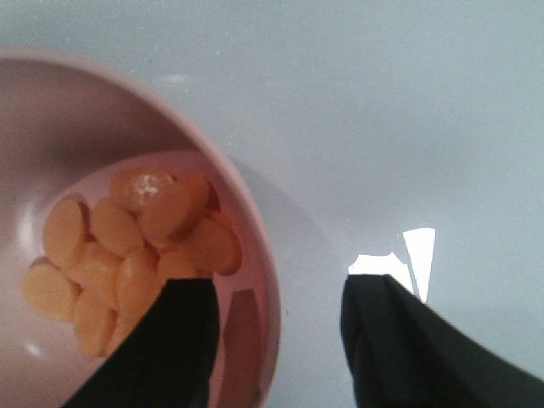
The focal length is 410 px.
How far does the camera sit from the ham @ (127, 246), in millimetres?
154

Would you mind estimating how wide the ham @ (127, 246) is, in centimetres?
2.1

